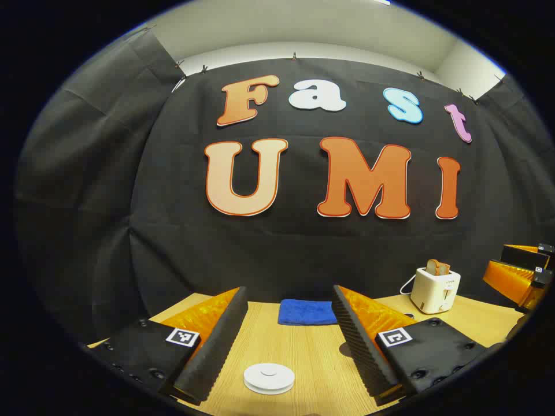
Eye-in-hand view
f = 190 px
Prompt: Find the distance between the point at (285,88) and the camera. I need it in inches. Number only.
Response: 26.8

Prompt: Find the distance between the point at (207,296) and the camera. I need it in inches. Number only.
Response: 25.7

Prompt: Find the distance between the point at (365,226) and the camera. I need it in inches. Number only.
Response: 23.4

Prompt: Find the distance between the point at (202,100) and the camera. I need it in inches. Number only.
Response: 27.9

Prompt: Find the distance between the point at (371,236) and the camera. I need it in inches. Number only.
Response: 23.2

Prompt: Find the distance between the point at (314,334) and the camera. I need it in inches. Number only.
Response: 16.6

